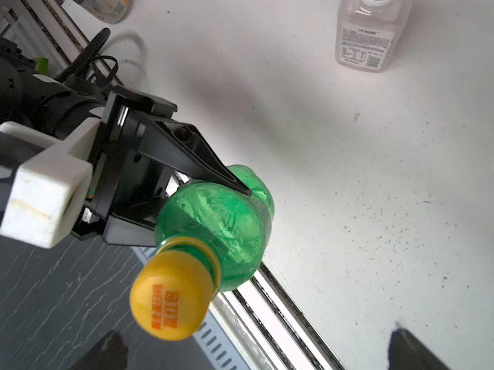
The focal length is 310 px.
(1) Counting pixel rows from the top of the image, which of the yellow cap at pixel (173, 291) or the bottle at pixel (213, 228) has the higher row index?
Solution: the yellow cap
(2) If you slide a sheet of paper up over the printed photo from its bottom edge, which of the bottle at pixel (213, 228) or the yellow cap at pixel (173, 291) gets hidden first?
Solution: the yellow cap
